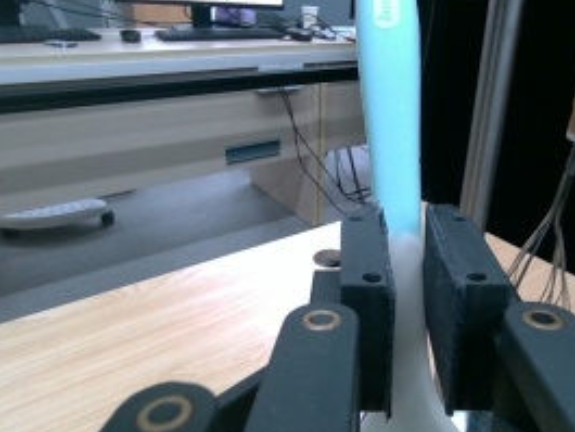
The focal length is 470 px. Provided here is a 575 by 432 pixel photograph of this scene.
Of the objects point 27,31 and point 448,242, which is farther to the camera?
point 27,31

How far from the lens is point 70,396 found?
455 mm

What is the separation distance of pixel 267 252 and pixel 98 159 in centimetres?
98.9

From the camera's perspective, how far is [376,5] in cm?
10.8

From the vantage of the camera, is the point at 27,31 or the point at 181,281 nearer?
the point at 181,281

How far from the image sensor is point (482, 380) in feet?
0.247

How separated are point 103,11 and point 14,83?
2.875ft

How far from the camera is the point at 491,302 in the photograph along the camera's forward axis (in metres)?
0.071

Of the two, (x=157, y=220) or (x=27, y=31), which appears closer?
(x=27, y=31)

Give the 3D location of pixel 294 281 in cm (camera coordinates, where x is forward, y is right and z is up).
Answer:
(60.3, 1.0, -8.3)

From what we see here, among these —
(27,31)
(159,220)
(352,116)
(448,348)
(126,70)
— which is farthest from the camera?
(159,220)

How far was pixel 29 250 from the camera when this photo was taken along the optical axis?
186.7cm

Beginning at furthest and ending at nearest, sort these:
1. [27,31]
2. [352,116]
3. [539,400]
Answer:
[352,116]
[27,31]
[539,400]

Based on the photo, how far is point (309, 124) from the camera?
1.752 meters

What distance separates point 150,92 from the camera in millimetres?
1147

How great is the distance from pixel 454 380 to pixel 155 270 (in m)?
1.721

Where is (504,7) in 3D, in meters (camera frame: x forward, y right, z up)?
(0.228, 0.111, 0.107)

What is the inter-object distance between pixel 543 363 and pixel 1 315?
174.4 cm

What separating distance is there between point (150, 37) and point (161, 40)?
3.9 centimetres

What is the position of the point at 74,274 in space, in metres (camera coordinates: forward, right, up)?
(1.713, -0.712, -0.200)

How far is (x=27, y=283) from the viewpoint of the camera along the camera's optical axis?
5.517ft

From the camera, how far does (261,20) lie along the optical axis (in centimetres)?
195.9

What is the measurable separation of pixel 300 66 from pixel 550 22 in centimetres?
82.3
